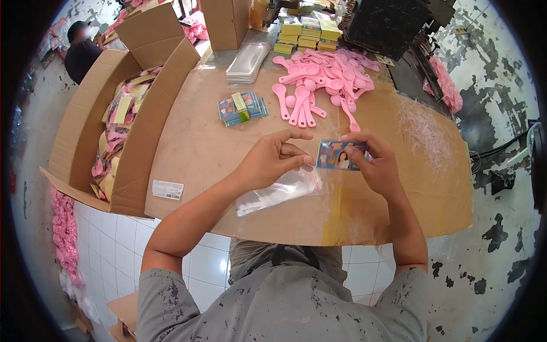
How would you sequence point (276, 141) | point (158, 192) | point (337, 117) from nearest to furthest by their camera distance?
point (276, 141)
point (158, 192)
point (337, 117)

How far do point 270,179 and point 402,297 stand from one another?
1.129ft

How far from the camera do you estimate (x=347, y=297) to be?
0.347 m

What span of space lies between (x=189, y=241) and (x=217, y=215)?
0.086m

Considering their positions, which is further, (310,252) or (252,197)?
(310,252)

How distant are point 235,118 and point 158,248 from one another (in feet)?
1.097

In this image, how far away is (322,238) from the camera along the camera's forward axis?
1.139 feet

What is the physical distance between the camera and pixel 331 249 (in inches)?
20.91

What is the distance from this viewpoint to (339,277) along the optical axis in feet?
1.477

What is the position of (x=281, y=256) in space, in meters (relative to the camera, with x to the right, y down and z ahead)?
(0.010, 0.237, 0.436)

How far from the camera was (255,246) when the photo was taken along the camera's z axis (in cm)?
51.3

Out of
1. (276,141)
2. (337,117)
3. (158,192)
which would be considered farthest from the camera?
(337,117)

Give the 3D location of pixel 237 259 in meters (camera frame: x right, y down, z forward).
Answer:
(-0.133, 0.294, 0.512)

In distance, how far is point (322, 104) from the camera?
1.421ft

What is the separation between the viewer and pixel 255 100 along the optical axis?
0.407 meters

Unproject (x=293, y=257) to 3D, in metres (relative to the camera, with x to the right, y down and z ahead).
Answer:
(0.043, 0.250, 0.455)

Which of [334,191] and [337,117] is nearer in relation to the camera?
[334,191]

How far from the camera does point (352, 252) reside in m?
1.119

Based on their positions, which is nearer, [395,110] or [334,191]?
[334,191]

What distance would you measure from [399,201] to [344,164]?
0.132m

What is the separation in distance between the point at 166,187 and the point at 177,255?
16.1 centimetres

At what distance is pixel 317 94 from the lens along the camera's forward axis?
1.440 ft

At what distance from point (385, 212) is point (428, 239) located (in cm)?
23.2
